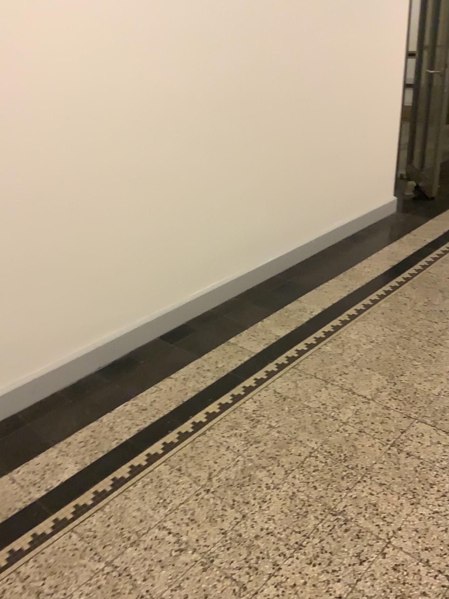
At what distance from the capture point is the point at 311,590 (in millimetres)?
1557

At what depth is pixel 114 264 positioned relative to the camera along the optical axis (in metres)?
2.61

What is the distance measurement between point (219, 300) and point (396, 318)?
997 millimetres

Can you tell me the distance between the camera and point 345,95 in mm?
3614

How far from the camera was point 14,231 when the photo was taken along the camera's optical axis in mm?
2192

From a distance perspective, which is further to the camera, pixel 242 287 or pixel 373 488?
pixel 242 287

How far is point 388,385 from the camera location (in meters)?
2.41

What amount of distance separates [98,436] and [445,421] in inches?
53.9

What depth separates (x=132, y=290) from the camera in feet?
8.97

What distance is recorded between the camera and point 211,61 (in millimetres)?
2701

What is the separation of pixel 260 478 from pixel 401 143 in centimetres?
338

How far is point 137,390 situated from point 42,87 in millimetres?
1315

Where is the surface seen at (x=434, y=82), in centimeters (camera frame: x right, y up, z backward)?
(167, 172, -432)

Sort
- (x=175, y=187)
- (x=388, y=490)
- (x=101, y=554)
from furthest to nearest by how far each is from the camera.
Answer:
(x=175, y=187) → (x=388, y=490) → (x=101, y=554)

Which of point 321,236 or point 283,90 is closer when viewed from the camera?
point 283,90

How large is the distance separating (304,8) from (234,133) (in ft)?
2.80

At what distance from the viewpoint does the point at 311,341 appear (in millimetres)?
2796

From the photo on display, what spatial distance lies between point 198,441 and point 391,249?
7.62 ft

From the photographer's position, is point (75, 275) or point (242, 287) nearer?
point (75, 275)

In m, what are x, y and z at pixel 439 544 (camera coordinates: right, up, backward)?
(0.65, -0.74, -1.67)

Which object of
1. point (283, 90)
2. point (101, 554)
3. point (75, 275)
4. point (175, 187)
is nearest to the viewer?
point (101, 554)

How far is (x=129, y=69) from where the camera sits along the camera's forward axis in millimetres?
2361

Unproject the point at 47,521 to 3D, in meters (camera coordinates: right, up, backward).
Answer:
(-0.59, -0.73, -1.83)
